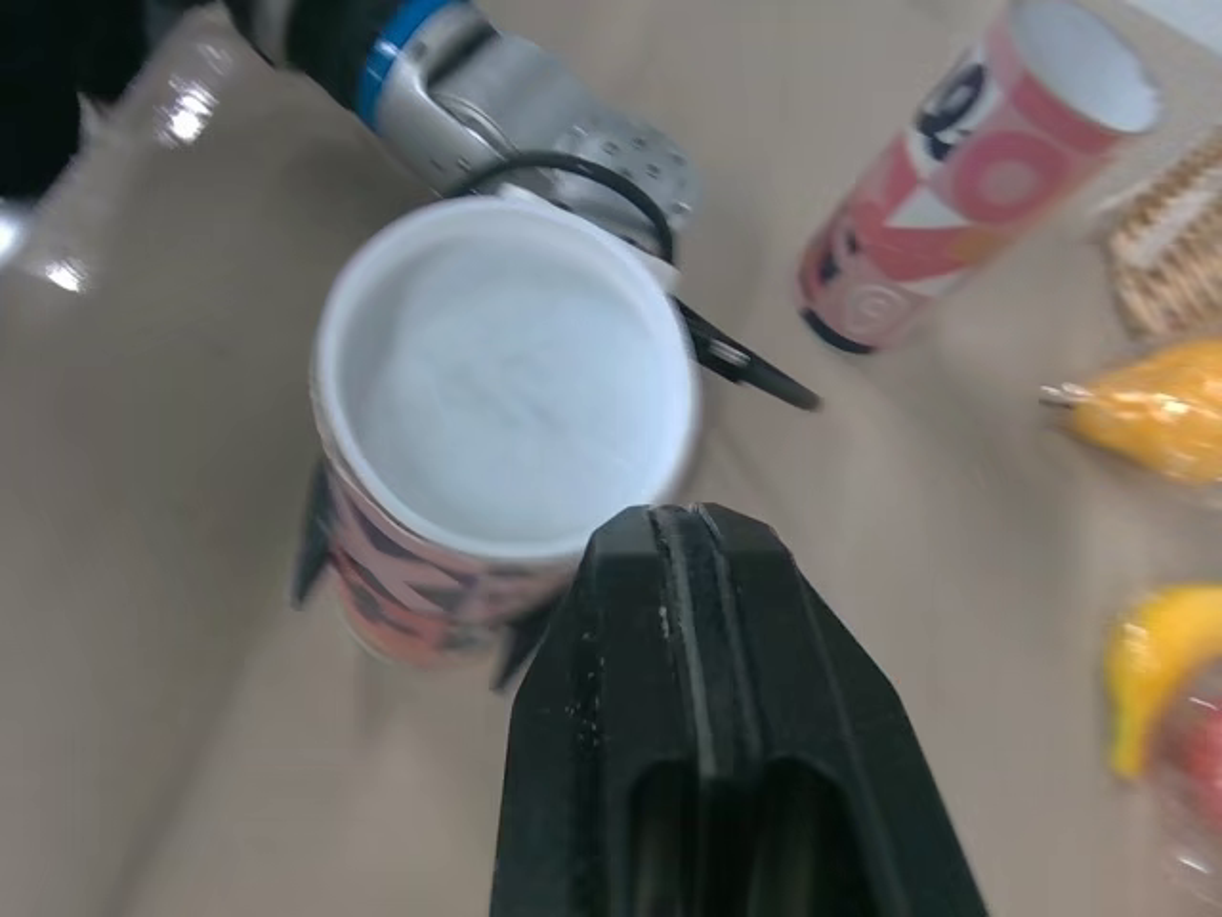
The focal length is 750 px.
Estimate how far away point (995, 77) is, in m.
0.25
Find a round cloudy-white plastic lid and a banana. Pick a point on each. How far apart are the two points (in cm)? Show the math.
Round cloudy-white plastic lid: at (506, 381), depth: about 14.1 cm
Banana: at (1169, 640), depth: about 32.3 cm
Difference across the image: about 27.8 cm
Depth difference = 32.3 - 14.1 = 18.2 cm
Distance = sqrt(difference across the image^2 + depth difference^2) = sqrt(27.8^2 + 18.2^2) = 33.2 cm
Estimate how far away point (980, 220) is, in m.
0.28
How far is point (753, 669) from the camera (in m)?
0.06
